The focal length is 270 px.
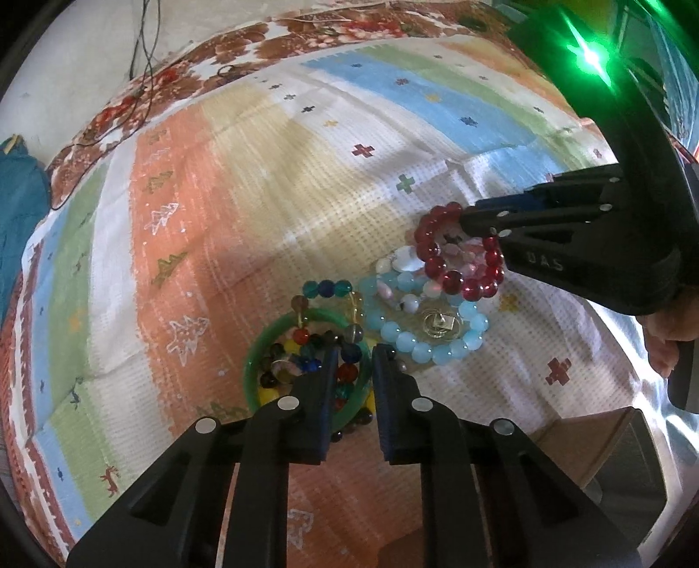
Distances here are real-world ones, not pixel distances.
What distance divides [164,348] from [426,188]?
0.729 feet

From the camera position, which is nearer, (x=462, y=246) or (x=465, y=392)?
(x=465, y=392)

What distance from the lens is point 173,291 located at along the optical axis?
0.545 feet

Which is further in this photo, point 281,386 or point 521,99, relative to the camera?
point 521,99

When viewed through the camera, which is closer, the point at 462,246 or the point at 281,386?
the point at 281,386

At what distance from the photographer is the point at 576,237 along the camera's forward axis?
7.1 centimetres

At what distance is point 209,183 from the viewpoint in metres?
0.212

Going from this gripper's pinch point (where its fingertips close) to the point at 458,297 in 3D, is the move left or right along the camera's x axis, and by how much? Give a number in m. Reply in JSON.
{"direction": "right", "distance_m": 0.063}

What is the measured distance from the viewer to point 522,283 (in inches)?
5.99

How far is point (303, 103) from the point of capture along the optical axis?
0.262 m

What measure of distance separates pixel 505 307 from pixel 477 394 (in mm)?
56

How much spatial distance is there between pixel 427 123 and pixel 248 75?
1.223 ft

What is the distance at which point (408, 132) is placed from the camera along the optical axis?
0.727 feet

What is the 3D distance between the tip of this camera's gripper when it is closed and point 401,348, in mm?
29

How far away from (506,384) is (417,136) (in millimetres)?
219

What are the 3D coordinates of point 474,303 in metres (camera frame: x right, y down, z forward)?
(0.072, 0.009, 0.150)

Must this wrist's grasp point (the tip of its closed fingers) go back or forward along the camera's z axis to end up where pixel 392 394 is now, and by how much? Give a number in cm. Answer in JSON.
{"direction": "back", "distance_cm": 4.6}

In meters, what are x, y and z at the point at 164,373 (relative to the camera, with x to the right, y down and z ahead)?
(-0.127, 0.057, 0.141)

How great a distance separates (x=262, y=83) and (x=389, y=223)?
0.355 meters

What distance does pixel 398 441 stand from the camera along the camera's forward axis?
2.58 inches

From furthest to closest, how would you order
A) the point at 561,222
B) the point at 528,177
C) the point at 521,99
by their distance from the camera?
the point at 521,99
the point at 528,177
the point at 561,222

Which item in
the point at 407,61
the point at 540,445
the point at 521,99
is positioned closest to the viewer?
the point at 540,445

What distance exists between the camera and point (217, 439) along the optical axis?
61 mm

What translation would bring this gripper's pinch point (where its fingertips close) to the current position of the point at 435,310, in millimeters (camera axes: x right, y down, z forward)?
(47, -22, 21)

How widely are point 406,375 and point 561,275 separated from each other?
69mm

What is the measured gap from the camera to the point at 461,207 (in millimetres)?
173

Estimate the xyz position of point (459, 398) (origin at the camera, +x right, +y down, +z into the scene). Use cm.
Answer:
(5.8, 6.1, 13.2)
